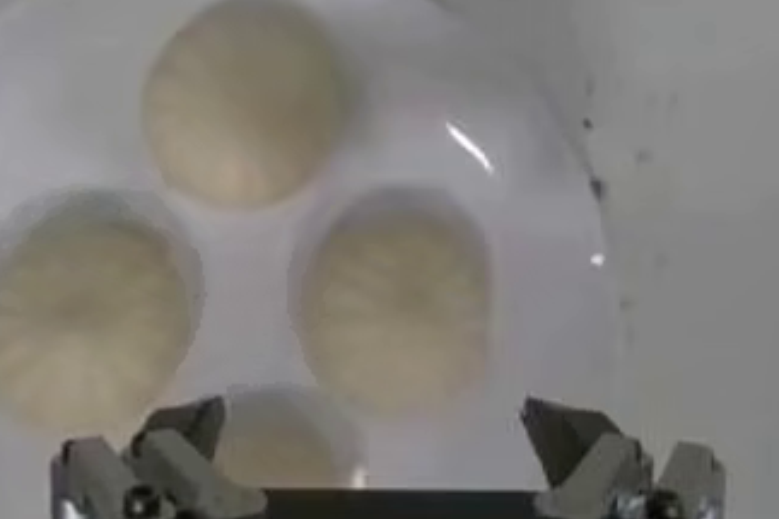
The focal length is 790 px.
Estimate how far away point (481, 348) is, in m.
0.33
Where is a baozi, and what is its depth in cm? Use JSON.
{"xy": [249, 100], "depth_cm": 32.1}
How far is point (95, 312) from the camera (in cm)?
30.7
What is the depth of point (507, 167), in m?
0.34
